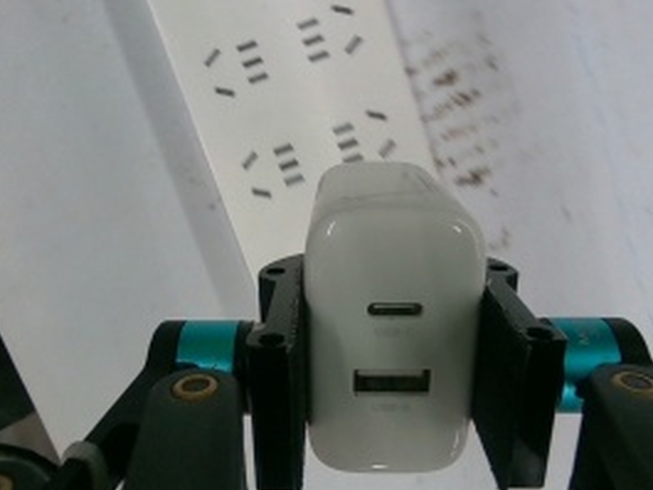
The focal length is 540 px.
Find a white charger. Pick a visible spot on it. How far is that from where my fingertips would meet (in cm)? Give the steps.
Where the fingertips would meet: pixel (368, 311), depth ≈ 11.2 cm
White charger: pixel (393, 333), depth ≈ 9.1 cm
Forward = object depth − fingertip depth = 9.1 − 11.2 = -2.1 cm
Right of the fingertips ≈ 0.2 cm
Down from the fingertips ≈ 0.2 cm
Straight-line distance = √(forward² + right² + down²) = √((-2.1)² + 0.2² + 0.2²) = 2.1 cm
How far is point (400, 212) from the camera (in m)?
0.086
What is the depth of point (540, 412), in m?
0.079
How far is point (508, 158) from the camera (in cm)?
24.2
